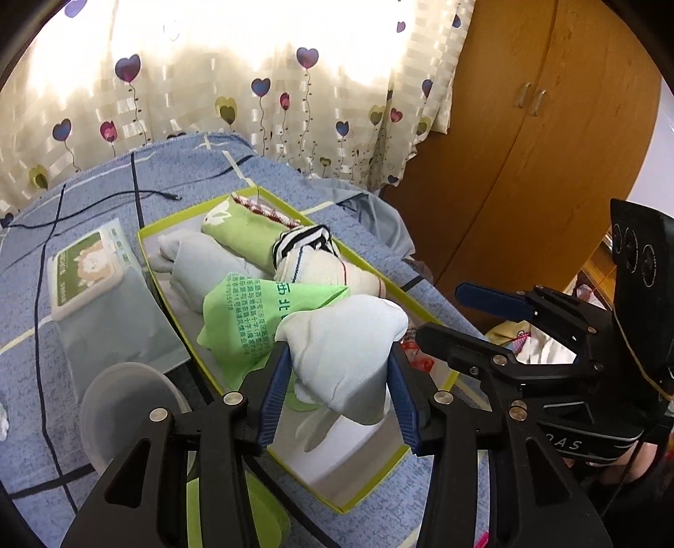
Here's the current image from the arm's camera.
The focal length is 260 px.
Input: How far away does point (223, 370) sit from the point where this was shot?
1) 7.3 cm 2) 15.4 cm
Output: 2) 15.4 cm
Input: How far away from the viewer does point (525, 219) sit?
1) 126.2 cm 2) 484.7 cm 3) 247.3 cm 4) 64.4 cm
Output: 4) 64.4 cm
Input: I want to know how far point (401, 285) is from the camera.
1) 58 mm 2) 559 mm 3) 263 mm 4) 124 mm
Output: 3) 263 mm
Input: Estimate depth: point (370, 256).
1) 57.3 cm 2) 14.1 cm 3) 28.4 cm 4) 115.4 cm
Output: 3) 28.4 cm
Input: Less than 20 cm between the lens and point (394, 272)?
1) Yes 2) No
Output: 2) No
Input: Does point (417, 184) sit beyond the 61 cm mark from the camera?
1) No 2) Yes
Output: 2) Yes
